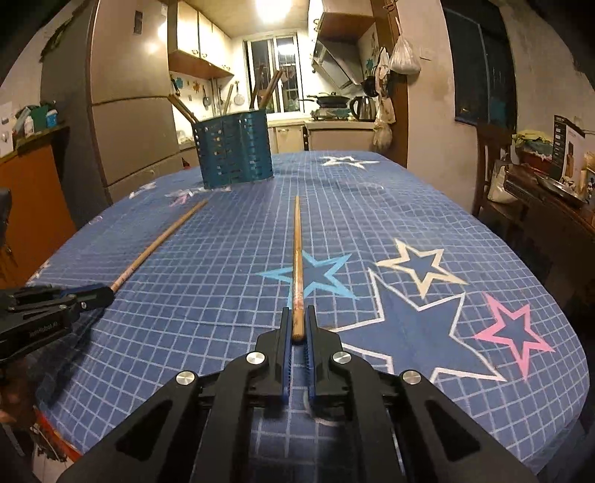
I want to know how far point (420, 269) is from the chopstick seen at (296, 260). [centimeters] -> 10.1
How much is the distance from point (460, 127) to point (143, 172)? [centimeters] -> 182.6
The chopstick seen at (296, 260) is it farther from camera than point (430, 342)? -> yes
If I'm looking through this camera, how far away is point (365, 297)? [centimeters] -> 14.8
Which of point (143, 172) and point (420, 269) is at the front, depth-wise? -> point (420, 269)
Tell me the distance between the camera and point (460, 127). [centimeters] -> 103.2
What is the direct line distance between point (430, 342) and point (275, 173)? [centimeters] -> 43.3
camera to point (401, 323) longer than camera to point (275, 173)? -> no
